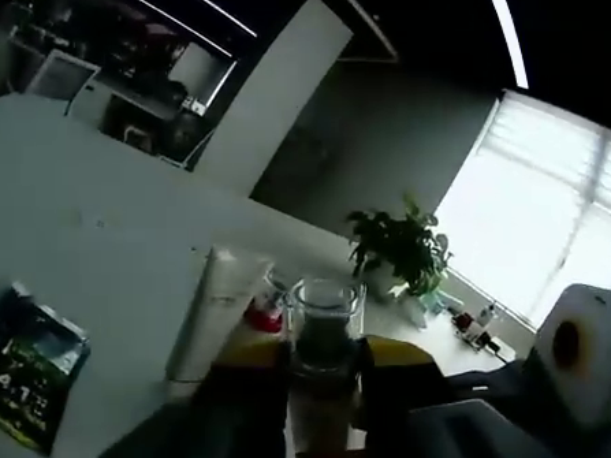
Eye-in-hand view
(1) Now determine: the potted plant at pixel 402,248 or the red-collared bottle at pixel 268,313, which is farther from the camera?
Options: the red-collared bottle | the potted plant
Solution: the potted plant
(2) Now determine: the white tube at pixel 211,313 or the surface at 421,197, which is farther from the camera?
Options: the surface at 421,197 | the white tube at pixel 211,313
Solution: the surface at 421,197
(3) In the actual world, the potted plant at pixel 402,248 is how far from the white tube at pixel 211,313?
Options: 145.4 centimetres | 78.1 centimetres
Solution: 78.1 centimetres
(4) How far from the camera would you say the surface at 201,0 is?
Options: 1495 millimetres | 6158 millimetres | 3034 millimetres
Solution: 3034 millimetres
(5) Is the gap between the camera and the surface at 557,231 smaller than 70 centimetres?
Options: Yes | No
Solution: No
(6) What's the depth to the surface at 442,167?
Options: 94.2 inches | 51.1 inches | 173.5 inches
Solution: 94.2 inches
